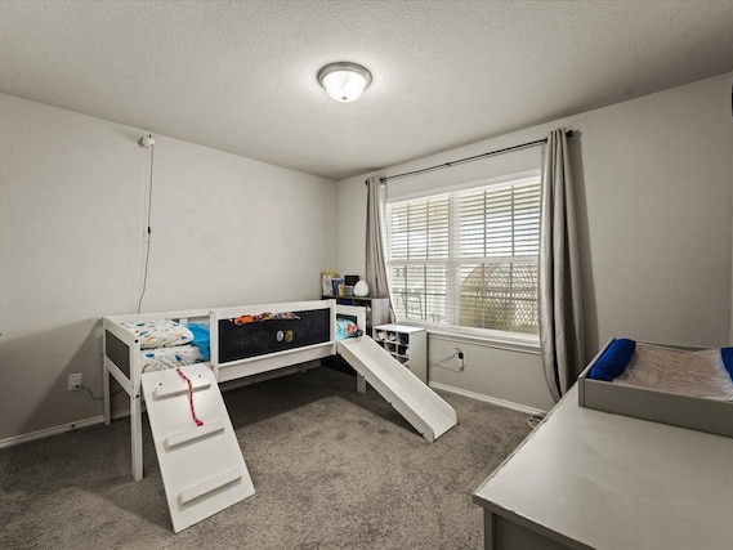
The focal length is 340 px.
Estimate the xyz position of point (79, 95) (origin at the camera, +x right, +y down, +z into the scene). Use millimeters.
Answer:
(-1942, -1210, 2274)

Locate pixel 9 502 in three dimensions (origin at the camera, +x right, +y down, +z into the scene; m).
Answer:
(-1.79, 1.15, 1.69)

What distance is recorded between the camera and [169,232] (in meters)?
2.99

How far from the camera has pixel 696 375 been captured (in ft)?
4.51

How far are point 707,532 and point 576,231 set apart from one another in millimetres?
2274

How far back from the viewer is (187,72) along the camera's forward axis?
2.01 m

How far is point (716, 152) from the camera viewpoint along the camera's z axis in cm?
209

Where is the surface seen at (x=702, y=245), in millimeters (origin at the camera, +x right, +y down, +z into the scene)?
(2072, -183, 2139)

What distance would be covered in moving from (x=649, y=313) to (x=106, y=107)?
4068 mm

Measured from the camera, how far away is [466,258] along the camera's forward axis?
3280 mm

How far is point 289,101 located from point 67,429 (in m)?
2.86

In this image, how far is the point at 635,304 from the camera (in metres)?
2.38

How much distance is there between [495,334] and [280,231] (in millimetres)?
2497

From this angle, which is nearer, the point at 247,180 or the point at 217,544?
the point at 217,544

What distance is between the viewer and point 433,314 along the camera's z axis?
3565 mm

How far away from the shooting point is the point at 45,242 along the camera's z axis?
238 cm

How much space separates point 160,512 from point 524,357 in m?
2.67

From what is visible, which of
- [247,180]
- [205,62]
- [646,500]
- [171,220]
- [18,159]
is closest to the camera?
[646,500]

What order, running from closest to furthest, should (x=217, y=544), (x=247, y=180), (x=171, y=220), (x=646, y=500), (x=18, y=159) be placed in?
(x=646, y=500) → (x=217, y=544) → (x=18, y=159) → (x=171, y=220) → (x=247, y=180)

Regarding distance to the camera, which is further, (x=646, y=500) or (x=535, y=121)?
(x=535, y=121)

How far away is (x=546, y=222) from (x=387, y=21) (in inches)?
71.1

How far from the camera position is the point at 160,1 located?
4.92ft

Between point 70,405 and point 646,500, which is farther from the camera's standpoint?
point 70,405
